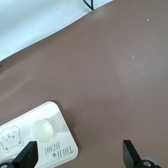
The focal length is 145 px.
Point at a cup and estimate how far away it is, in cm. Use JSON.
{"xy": [42, 131], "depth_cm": 50.4}
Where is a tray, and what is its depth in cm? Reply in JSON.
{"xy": [64, 136], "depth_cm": 51.6}
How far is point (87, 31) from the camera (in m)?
0.500
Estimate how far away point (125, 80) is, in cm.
48.3
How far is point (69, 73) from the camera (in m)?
0.513
